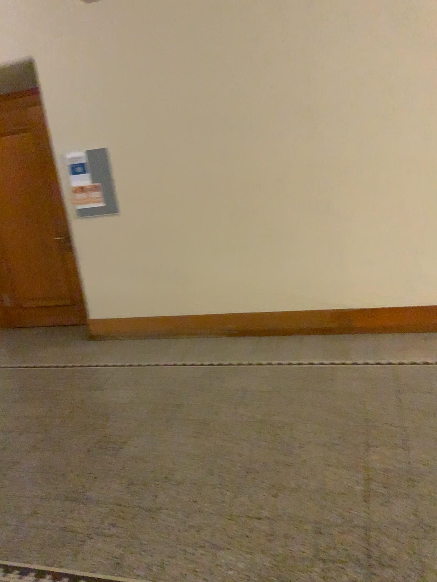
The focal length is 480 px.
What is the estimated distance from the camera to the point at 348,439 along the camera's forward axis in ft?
8.75

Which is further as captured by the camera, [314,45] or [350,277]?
[350,277]

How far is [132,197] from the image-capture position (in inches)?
175

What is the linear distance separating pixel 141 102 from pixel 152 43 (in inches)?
18.8

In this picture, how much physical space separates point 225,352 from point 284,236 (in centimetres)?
112

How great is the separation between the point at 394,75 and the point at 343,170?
758 mm

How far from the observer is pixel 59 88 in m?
4.40

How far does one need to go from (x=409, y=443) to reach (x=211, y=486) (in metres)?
1.07

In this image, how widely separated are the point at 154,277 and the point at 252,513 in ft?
9.07

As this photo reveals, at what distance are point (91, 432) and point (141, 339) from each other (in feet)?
5.42

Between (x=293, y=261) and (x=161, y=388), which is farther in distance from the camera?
(x=293, y=261)

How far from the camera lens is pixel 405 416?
2.81 m

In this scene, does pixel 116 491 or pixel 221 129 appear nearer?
pixel 116 491

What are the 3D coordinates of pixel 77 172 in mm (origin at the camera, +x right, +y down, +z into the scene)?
(-1310, -1046, 4516)

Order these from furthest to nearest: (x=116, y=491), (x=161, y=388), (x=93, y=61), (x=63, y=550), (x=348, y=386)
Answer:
(x=93, y=61)
(x=161, y=388)
(x=348, y=386)
(x=116, y=491)
(x=63, y=550)

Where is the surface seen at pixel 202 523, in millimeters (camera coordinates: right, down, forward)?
(-67, 1077, 2182)

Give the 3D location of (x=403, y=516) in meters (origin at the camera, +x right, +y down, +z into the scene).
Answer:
(0.79, 0.99, 2.07)

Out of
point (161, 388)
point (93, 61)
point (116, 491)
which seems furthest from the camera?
point (93, 61)

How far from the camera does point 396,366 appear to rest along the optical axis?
346 centimetres

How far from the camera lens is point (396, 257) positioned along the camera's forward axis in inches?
154

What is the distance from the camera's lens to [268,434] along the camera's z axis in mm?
2818

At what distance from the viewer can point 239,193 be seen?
4160mm

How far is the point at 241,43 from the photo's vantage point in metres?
3.82
